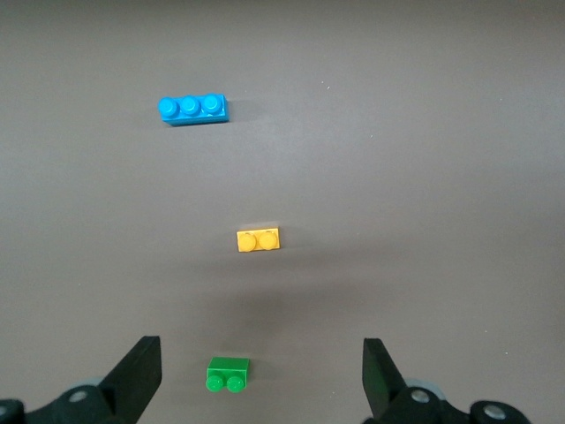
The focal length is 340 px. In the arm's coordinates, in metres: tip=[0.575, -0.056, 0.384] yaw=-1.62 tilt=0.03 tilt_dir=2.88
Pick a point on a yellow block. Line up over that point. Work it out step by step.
Yellow block: pixel (252, 240)
Going straight down, the gripper lands at: (280, 226)
Gap right in the image ≈ -0.041 m
Gap up in the image ≈ -0.014 m
Image right, in the arm's axes = (cos(yaw), sin(yaw)) = (cos(-1.62), sin(-1.62)) = (-0.049, -0.999)
Image up, in the arm's axes = (-sin(yaw), cos(yaw)) = (0.999, -0.049)
Move = gap right × image right + gap up × image up = -0.041 × (-0.049, -0.999) + (-0.014) × (0.999, -0.049) = (-0.012, 0.042) m
New position = tip + move = (0.575, -0.056) + (-0.012, 0.042) = (0.563, -0.014) m
Length of the move = √((-0.012)² + 0.042²) = 0.044 m
Lined up before the move (within 0.02 m)? 0.044 ≥ 0.02, so no
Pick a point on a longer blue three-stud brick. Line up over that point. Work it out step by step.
Longer blue three-stud brick: pixel (189, 109)
Going straight down, the gripper lands at: (280, 226)
Gap right in the image ≈ -0.126 m
Gap up in the image ≈ 0.177 m
Image right, in the arm's axes = (cos(yaw), sin(yaw)) = (cos(-1.62), sin(-1.62)) = (-0.049, -0.999)
Image up, in the arm's axes = (-sin(yaw), cos(yaw)) = (0.999, -0.049)
Move = gap right × image right + gap up × image up = -0.126 × (-0.049, -0.999) + 0.177 × (0.999, -0.049) = (0.183, 0.117) m
New position = tip + move = (0.575, -0.056) + (0.183, 0.117) = (0.758, 0.061) m
Length of the move = √(0.183² + 0.117²) = 0.217 m
Lined up before the move (within 0.02 m)? 0.217 ≥ 0.02, so no
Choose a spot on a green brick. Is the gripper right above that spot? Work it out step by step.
Green brick: pixel (226, 371)
Going straight down, the gripper lands at: (280, 226)
Gap right in the image ≈ -0.088 m
Gap up in the image ≈ -0.224 m
Image right, in the arm's axes = (cos(yaw), sin(yaw)) = (cos(-1.62), sin(-1.62)) = (-0.049, -0.999)
Image up, in the arm's axes = (-sin(yaw), cos(yaw)) = (0.999, -0.049)
Move = gap right × image right + gap up × image up = -0.088 × (-0.049, -0.999) + (-0.224) × (0.999, -0.049) = (-0.219, 0.099) m
New position = tip + move = (0.575, -0.056) + (-0.219, 0.099) = (0.356, 0.043) m
Length of the move = √((-0.219)² + 0.099²) = 0.240 m
Lined up (within 0.02 m)? 0.240 ≥ 0.02, so no
